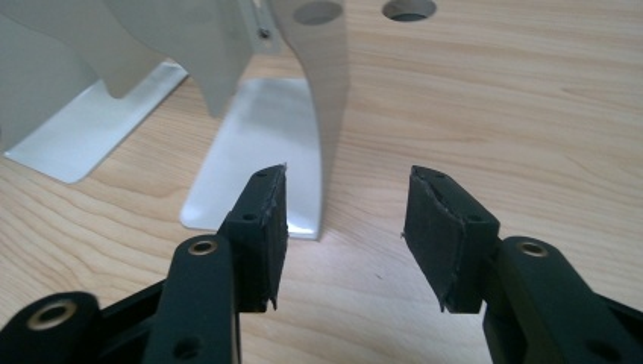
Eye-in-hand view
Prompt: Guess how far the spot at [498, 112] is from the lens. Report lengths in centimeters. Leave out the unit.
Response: 21.5

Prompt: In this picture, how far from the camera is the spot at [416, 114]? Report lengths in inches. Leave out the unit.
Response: 8.8

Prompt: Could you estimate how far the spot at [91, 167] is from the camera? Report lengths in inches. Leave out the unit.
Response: 9.1

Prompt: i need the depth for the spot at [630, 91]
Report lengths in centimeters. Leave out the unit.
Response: 21.2

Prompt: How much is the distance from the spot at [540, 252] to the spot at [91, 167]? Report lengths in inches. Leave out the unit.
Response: 10.4

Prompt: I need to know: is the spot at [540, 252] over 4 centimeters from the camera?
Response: Yes

